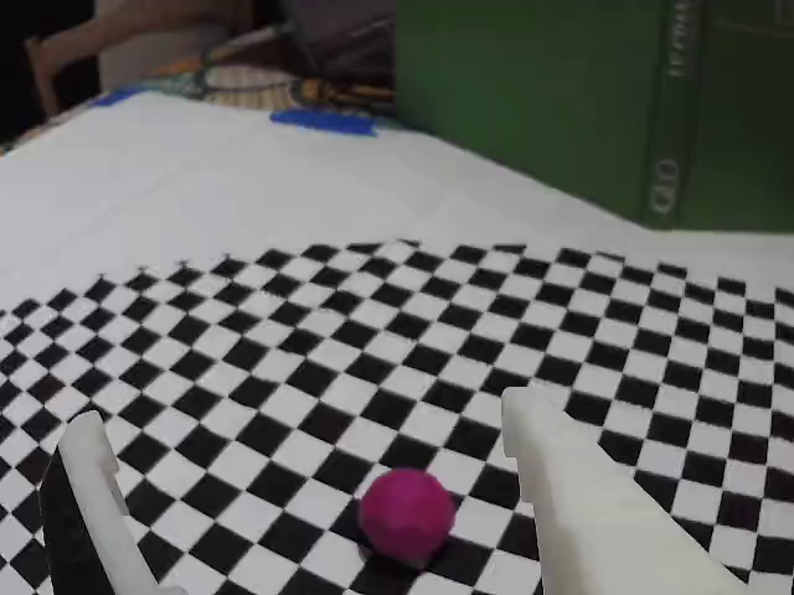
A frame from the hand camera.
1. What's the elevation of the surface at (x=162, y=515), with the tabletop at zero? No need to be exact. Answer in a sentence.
Measured up from the tabletop, the surface at (x=162, y=515) is at 0 cm.
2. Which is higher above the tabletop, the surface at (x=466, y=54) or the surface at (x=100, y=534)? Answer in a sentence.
The one that's higher is the surface at (x=100, y=534).
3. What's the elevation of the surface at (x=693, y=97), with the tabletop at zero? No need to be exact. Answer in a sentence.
The surface at (x=693, y=97) is 10 cm above the tabletop.
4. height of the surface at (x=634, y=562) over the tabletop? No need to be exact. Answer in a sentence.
The surface at (x=634, y=562) is 14 cm above the tabletop.
